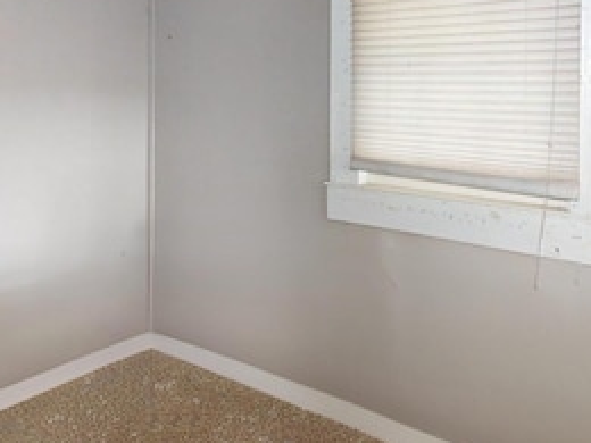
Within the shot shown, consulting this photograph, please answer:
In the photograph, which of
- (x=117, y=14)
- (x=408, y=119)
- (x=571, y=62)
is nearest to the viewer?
(x=571, y=62)

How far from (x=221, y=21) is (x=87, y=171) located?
97 centimetres

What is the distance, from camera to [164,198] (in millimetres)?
2855

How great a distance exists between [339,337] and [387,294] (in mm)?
302

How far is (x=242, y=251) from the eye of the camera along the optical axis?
2.63 metres

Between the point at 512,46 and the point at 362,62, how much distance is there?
54 cm

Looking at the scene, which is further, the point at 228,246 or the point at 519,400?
the point at 228,246

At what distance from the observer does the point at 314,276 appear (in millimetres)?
2426

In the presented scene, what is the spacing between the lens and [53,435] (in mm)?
2178

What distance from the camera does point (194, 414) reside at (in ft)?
7.90

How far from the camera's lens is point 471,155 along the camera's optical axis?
79.0 inches

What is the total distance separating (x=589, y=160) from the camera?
1.80 metres

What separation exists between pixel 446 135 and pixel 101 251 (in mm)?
1706

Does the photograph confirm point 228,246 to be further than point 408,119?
Yes

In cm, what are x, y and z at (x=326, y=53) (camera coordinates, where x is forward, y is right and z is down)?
(224, 11, -70)

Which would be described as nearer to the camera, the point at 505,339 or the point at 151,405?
the point at 505,339

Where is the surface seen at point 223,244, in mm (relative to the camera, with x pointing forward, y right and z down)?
(2679, -366, 98)

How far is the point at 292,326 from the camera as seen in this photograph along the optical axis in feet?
8.29

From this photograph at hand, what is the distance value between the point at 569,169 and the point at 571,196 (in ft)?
0.28

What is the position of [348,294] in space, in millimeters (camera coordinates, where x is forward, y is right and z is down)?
(2348, 193, 279)

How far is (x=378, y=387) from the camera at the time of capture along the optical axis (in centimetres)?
233

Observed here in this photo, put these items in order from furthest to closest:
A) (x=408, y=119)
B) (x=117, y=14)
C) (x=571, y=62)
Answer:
(x=117, y=14)
(x=408, y=119)
(x=571, y=62)

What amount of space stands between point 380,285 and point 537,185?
0.68 m
